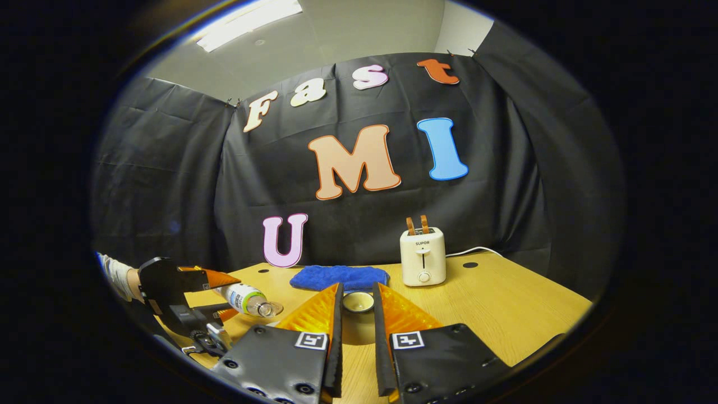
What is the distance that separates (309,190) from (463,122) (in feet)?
2.717

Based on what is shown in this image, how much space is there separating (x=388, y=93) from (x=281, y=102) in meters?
0.748

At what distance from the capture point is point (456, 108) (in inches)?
26.46

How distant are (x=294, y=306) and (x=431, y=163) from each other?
2.495ft

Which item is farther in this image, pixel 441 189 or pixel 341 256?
pixel 341 256

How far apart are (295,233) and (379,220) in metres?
0.414

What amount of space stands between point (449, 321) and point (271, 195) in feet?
3.188

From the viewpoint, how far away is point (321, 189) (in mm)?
816

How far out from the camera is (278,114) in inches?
37.62

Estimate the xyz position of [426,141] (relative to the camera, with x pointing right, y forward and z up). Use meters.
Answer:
(0.286, 0.706, 0.325)

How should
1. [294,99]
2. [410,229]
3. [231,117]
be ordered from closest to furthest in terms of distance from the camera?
[410,229] → [294,99] → [231,117]

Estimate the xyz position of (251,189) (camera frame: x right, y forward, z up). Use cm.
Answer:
(-65.7, 92.2, 11.4)

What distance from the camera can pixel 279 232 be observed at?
0.864 metres

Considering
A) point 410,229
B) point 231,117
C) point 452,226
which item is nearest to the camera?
point 410,229

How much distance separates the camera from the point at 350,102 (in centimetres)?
83.8

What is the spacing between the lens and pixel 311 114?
0.884m

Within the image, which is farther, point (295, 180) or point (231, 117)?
point (231, 117)

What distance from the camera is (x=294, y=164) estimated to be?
864 millimetres

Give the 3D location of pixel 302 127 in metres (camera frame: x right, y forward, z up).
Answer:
(-0.330, 0.881, 0.500)

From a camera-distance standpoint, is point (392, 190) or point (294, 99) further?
point (294, 99)

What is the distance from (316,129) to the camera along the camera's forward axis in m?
0.855

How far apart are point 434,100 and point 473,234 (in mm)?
756

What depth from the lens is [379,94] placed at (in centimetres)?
80.3
